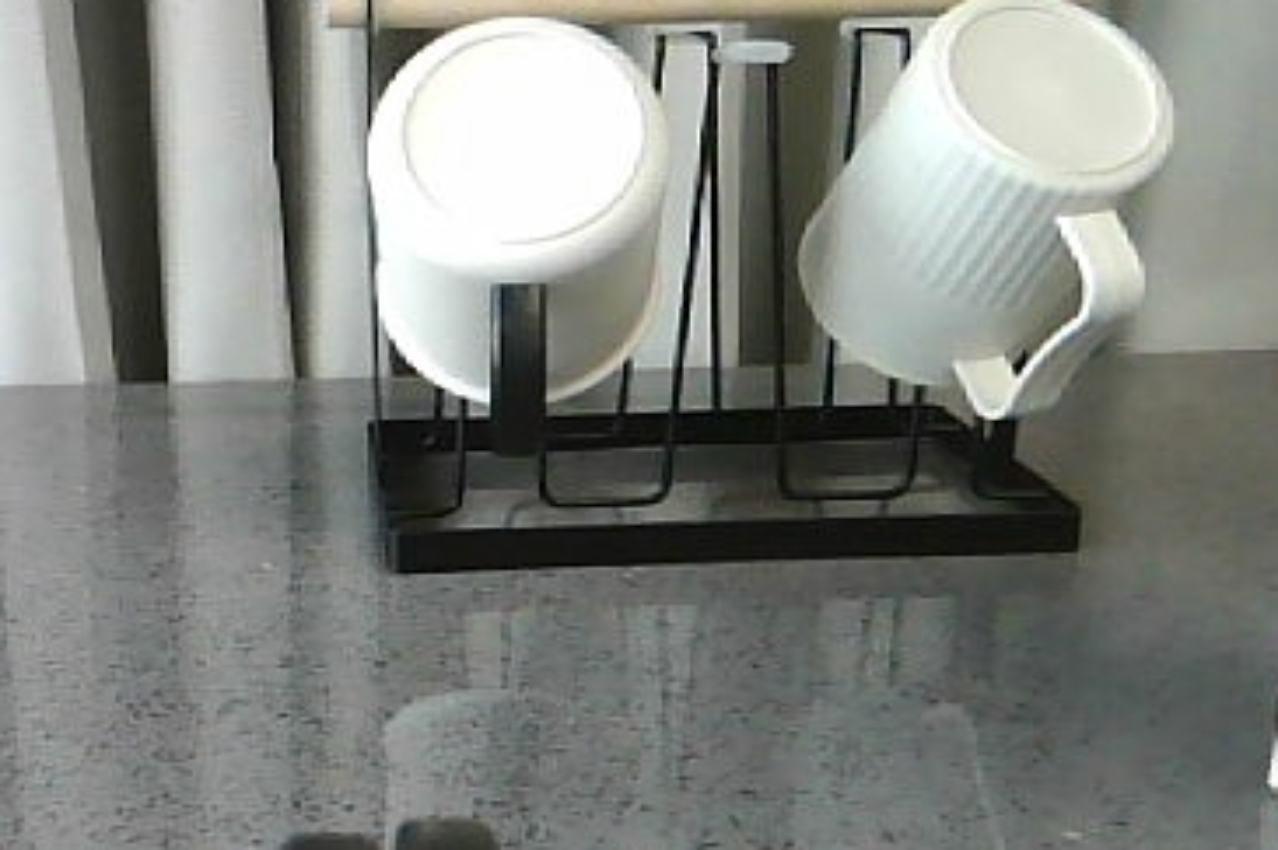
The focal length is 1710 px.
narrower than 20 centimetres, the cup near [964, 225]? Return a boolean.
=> True
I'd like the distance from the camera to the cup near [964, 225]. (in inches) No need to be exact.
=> 19 inches.
